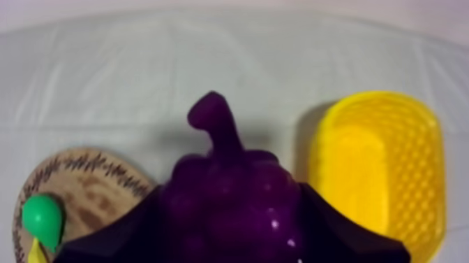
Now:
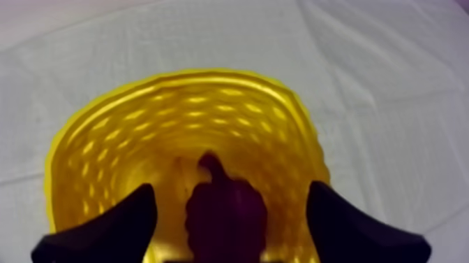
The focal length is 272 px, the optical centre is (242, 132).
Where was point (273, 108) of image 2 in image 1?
[423, 125]
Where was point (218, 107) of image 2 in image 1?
[392, 115]
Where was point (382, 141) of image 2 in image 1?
[453, 159]
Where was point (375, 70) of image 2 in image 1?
[458, 112]
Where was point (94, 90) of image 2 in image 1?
[293, 72]
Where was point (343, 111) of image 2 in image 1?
hidden
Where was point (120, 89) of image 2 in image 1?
[366, 93]
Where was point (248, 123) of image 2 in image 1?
[401, 128]
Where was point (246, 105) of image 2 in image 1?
[408, 119]
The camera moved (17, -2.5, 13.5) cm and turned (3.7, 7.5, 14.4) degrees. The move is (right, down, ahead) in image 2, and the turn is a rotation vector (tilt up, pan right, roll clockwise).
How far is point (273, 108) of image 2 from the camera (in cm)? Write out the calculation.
Same point in image 1: (423, 125)
Lens distortion: too large to triangulate
Depth by eye ≈ 20.0 cm
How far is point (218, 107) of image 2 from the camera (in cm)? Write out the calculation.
Same point in image 1: (392, 115)
Lens distortion: too large to triangulate
Depth by eye ≈ 22.1 cm
